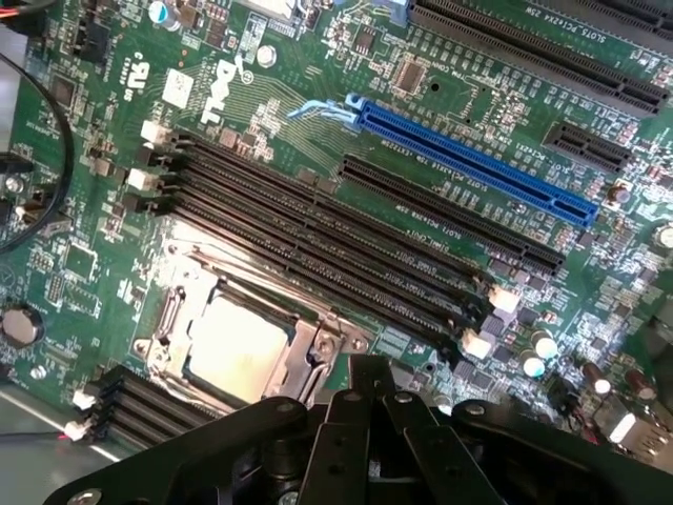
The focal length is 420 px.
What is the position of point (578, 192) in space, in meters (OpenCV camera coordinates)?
(0.090, -0.024, 0.152)

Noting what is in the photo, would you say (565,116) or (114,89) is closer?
(565,116)

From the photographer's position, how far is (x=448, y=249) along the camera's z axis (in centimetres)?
16.6

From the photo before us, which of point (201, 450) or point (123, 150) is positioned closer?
point (201, 450)

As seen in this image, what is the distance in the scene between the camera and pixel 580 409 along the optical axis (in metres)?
0.158

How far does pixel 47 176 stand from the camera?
197 mm

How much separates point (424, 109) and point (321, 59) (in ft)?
0.146

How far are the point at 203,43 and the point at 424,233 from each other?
0.119m

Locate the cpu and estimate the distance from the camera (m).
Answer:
(237, 352), 0.188 m

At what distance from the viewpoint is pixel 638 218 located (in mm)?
150

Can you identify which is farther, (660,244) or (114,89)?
(114,89)

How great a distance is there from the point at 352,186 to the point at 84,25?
12.7cm

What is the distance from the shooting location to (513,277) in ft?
0.533

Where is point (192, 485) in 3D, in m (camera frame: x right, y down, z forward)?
(-0.028, 0.045, 0.082)

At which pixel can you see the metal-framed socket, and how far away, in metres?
(175, 316), 0.194 metres

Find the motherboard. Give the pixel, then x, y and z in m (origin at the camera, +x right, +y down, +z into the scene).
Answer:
[106, 262], at (-0.112, 0.003, 0.201)

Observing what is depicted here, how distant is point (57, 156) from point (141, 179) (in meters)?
0.062

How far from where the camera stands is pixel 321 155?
0.553ft

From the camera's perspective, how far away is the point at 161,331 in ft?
0.642

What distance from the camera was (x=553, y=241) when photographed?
6.20 inches

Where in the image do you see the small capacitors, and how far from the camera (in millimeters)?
(545, 346), 158 millimeters
